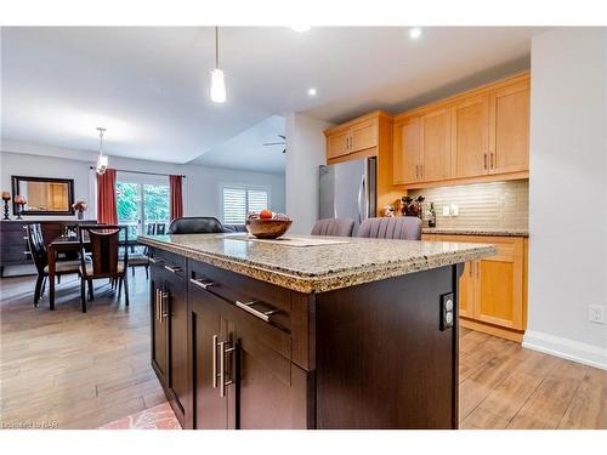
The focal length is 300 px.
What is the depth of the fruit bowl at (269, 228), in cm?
143.9
